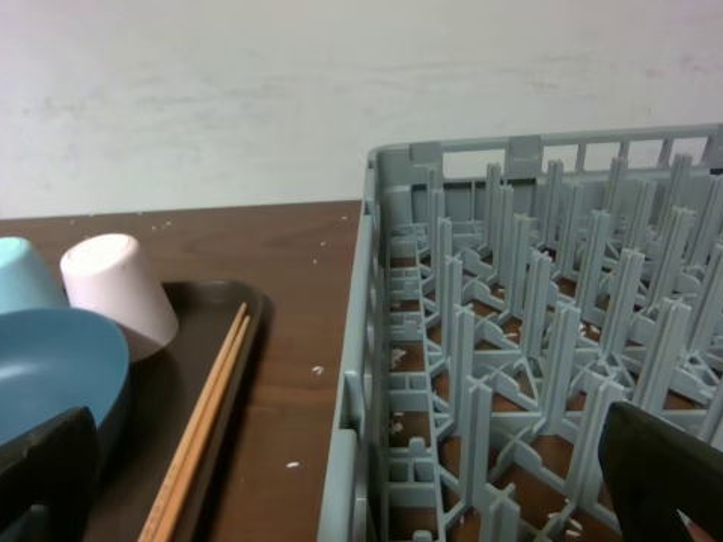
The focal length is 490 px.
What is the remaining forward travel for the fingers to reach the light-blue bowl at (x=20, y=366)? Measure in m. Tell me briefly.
0.223 m forward.
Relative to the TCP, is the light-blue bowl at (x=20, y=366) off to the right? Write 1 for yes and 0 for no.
0
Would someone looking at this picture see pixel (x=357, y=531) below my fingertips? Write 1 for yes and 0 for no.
1.
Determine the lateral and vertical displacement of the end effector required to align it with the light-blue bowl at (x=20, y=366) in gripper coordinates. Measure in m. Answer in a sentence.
Move 0.248 m left and 0.144 m down.
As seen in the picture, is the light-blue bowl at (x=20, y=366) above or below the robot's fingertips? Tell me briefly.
The light-blue bowl at (x=20, y=366) appears above the robot's fingertips in the picture.
